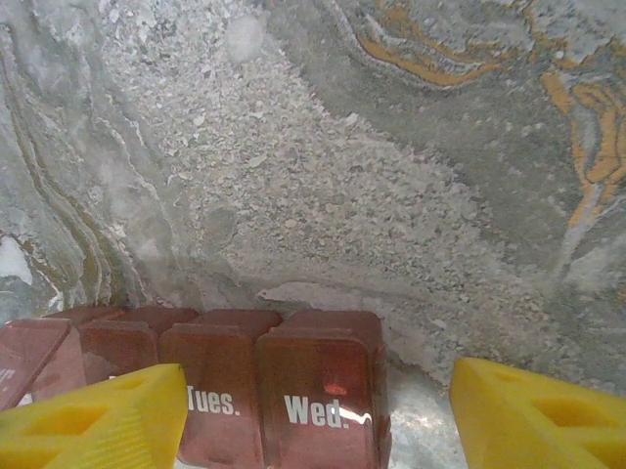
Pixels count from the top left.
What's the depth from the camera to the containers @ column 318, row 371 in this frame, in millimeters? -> 86 millimeters
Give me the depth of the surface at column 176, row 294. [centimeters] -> 12.5 centimeters
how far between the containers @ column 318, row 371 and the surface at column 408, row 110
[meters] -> 0.067 meters
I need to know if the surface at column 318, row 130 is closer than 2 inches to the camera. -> no
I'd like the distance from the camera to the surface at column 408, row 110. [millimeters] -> 96 millimeters
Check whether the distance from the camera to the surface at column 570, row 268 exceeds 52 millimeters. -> yes
